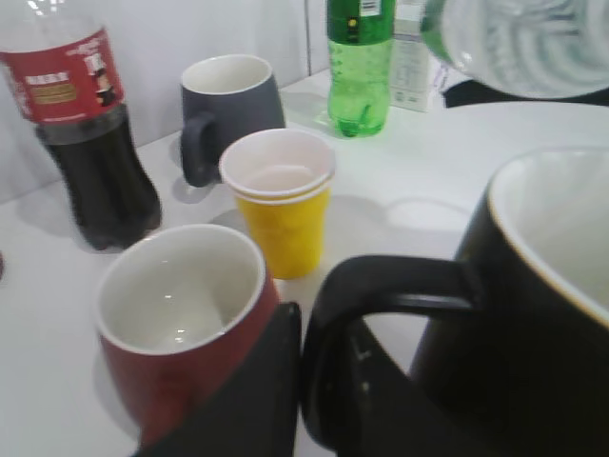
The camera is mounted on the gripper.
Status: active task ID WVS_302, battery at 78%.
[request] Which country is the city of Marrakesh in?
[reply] Morocco
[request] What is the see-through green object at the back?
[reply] It is a green plastic bottle.
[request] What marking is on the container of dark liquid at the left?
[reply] It has a red label with white markings.
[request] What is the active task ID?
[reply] WVS_302
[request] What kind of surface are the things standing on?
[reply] A white tabletop
[request] In three-dimensional space, how far apart are the dark-grey mug located at column 229, row 109 and the green soda bottle located at column 361, row 62?
[reply] 4.9 inches
[request] Is it point column 342, row 126 or the handle located at column 381, row 305 that's farther from the camera?
[reply] point column 342, row 126
